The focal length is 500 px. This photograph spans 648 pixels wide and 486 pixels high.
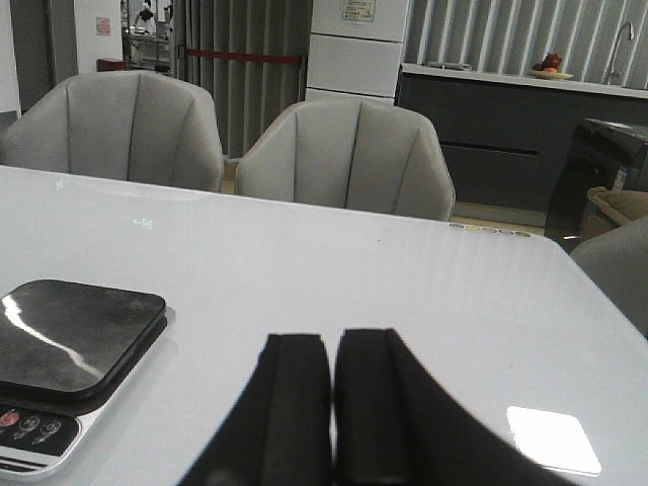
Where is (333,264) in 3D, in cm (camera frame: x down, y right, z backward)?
(4.5, 1.7, -66.4)

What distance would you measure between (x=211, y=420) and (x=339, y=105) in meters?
0.934

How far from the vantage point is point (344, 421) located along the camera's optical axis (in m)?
0.089

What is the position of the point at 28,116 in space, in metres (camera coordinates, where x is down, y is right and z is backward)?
(-0.253, -0.646, -1.113)

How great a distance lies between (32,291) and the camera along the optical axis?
45.1 cm

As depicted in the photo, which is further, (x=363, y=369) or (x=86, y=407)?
(x=86, y=407)

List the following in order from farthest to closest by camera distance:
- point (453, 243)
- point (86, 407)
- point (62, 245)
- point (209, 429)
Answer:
point (453, 243) > point (62, 245) > point (209, 429) > point (86, 407)

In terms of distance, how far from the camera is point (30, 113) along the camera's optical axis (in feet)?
3.667

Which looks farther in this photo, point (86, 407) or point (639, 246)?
point (639, 246)

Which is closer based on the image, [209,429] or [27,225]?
[209,429]

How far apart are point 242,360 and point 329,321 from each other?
4.48 inches

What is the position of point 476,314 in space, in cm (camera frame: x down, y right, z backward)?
(9.6, 17.9, -57.6)

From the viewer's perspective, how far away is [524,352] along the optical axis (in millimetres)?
510

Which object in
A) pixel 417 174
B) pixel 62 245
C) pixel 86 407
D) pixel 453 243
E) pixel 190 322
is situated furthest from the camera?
pixel 417 174

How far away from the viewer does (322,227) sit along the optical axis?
0.797m

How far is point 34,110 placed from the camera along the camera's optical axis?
1.124m

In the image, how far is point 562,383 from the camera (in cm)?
46.7

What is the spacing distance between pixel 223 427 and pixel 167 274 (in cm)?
53.5

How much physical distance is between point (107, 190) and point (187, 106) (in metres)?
0.382

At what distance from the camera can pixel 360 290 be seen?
60.5 centimetres

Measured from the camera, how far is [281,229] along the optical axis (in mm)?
770

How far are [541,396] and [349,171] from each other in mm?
808

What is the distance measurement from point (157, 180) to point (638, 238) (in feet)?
3.202
